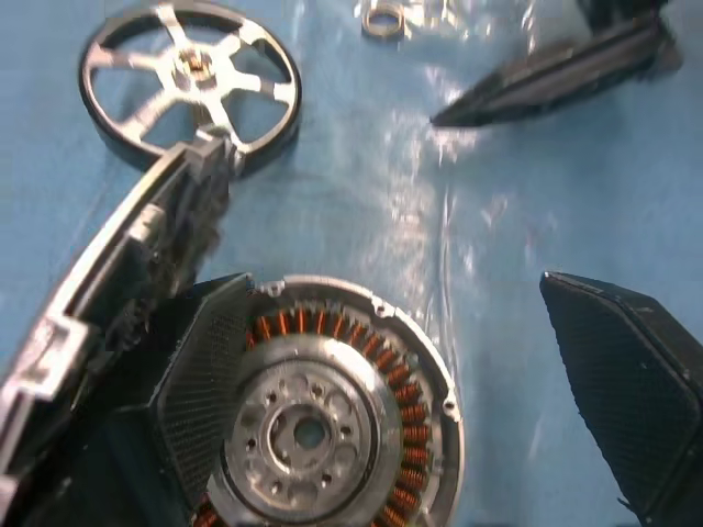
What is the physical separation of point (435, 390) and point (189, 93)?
0.132 meters

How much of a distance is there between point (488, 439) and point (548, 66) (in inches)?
5.25

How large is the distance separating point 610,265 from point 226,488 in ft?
0.531

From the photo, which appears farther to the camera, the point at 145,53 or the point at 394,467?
the point at 145,53

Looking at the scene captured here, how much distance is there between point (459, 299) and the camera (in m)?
0.166

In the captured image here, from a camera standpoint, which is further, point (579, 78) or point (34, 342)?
point (579, 78)

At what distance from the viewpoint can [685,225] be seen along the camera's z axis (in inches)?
7.05

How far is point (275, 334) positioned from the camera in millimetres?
135

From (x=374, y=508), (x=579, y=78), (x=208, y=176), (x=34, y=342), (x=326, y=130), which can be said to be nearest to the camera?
(x=34, y=342)

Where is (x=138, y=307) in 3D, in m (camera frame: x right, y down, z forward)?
(-0.032, 0.007, 0.066)

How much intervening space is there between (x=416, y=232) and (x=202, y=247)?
10.1 centimetres

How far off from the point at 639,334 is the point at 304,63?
18.9cm

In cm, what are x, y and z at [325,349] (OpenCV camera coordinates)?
(-0.8, 2.7, 13.3)

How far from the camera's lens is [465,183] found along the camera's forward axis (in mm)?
184

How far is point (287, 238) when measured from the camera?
0.174m

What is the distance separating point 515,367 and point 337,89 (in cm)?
14.4

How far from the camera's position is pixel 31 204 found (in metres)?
0.163

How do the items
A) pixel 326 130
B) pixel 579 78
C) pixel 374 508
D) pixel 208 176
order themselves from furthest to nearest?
pixel 326 130
pixel 579 78
pixel 374 508
pixel 208 176

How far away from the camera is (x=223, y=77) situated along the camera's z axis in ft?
0.536

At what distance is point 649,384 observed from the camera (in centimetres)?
6.5

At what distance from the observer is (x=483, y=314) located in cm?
16.7

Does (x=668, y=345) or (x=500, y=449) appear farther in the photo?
(x=500, y=449)

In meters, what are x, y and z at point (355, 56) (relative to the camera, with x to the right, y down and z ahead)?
(0.002, -0.100, 0.210)
